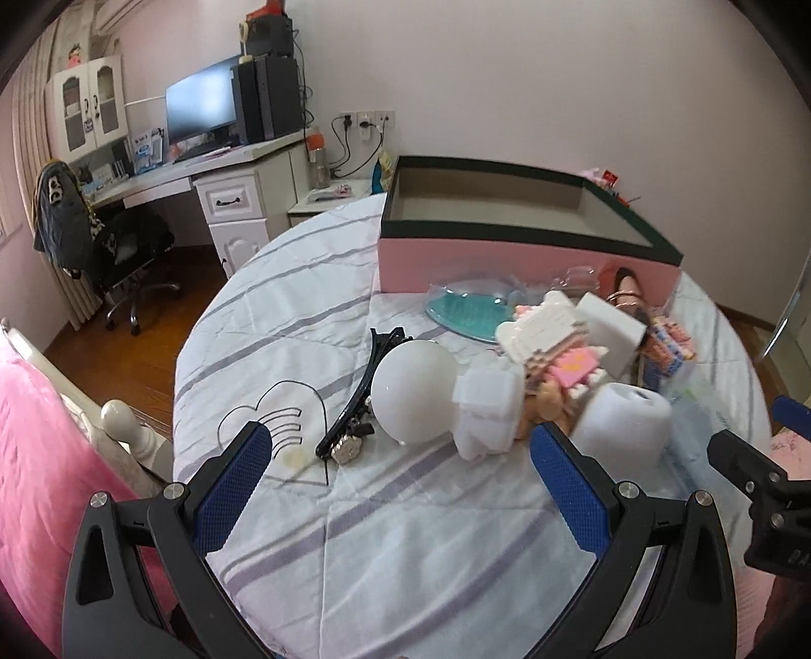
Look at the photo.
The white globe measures 1.4 in across.
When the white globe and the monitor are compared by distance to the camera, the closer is the white globe.
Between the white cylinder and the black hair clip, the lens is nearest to the white cylinder.
